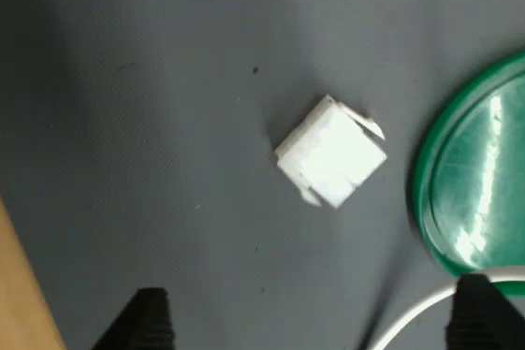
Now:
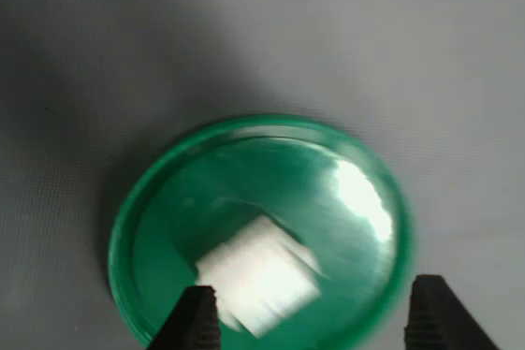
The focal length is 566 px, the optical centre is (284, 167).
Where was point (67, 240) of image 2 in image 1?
[412, 95]
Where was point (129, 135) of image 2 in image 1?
[519, 18]
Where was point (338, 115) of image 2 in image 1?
out of view
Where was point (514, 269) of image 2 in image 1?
out of view
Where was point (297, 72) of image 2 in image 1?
out of view
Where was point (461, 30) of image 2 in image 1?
out of view
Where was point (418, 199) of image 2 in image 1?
out of view
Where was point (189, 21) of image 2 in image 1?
out of view
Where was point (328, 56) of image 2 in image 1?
out of view
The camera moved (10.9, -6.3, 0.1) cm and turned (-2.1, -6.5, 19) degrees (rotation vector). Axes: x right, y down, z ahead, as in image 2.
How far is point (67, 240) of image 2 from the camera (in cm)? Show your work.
In image 1: (412, 95)
Lens distortion: small
With the camera's turn undone = (412, 95) rotated by (2.1, 6.5, -19) degrees = (446, 22)
Disparity in x = 446 - 67 = 379 px
Pixels from centre = 446 - 284 = 162 px
Depth = (focal length · move right - pixels from centre · move ahead) / disparity = (566 · 10.9 - 162 · 0.1) / 379 = (6169.4 - 16.2) / 379 = 6153.2 / 379 = 16.2 cm
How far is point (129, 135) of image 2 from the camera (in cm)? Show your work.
In image 1: (519, 18)
Lens distortion: small
With the camera's turn undone = (519, 18) rotated by (2.1, 6.5, -19) degrees = (530, -96)
Disparity in x = 530 - 129 = 401 px
Pixels from centre = 530 - 284 = 246 px
Depth = (focal length · move right - pixels from centre · move ahead) / disparity = (566 · 10.9 - 246 · 0.1) / 401 = (6169.4 - 24.6) / 401 = 6144.8 / 401 = 15.3 cm
